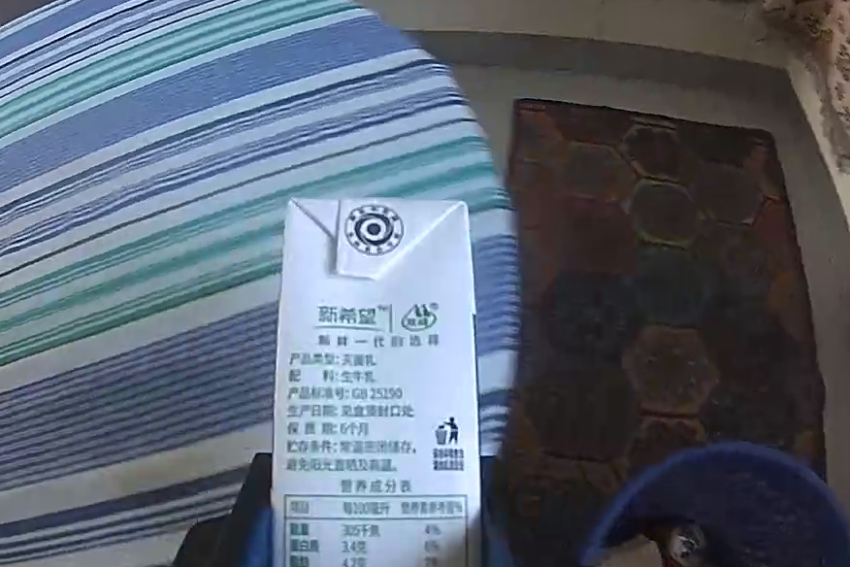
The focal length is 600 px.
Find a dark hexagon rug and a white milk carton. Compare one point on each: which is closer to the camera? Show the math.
Dark hexagon rug: pixel (667, 301), depth ≈ 69.1 cm
White milk carton: pixel (380, 408), depth ≈ 11.5 cm
Depths: 11.5 < 69.1
Closer to the camera: white milk carton
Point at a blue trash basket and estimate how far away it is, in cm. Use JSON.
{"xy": [764, 515], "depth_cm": 40.6}
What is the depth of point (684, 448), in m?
0.591
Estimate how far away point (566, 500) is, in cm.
58.3
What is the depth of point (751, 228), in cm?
73.6
